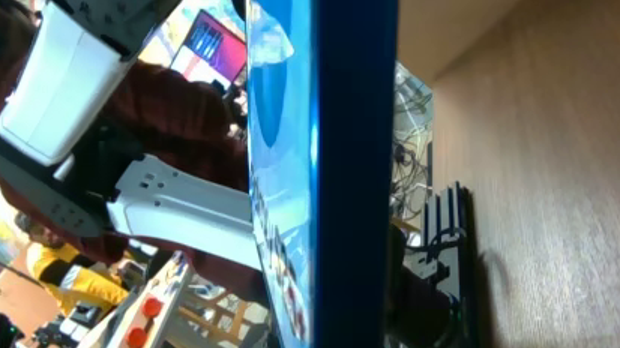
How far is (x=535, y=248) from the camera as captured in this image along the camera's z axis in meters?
0.462

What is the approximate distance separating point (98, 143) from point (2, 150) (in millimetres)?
74

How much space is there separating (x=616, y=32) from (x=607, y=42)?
1.5 centimetres

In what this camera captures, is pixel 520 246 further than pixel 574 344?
Yes

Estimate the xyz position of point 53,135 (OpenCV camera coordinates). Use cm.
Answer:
(-19.4, -2.9, 36.2)

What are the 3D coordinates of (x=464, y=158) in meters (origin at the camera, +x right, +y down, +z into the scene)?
(0.206, -0.021, 0.653)

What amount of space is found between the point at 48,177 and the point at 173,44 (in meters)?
2.391

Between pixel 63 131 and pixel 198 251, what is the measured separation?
158 mm

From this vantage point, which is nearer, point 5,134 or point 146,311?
point 5,134

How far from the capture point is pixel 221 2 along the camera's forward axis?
98.48 inches

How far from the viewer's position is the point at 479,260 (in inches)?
20.42

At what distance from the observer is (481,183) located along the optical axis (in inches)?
23.38

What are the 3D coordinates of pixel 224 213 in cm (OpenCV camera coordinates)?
(-7.2, 3.3, 40.7)

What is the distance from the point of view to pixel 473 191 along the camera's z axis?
0.595 metres

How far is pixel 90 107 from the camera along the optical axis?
33.3 cm

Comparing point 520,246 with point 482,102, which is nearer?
point 520,246

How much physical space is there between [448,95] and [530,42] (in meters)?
0.156

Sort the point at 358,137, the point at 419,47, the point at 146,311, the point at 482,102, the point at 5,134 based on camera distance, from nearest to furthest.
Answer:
the point at 358,137 → the point at 5,134 → the point at 482,102 → the point at 419,47 → the point at 146,311

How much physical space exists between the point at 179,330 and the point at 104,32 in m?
1.356

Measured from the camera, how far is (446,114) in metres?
0.772

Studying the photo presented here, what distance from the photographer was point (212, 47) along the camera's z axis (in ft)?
8.131

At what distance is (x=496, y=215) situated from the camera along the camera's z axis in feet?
1.758

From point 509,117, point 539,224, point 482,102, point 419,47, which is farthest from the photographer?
point 419,47
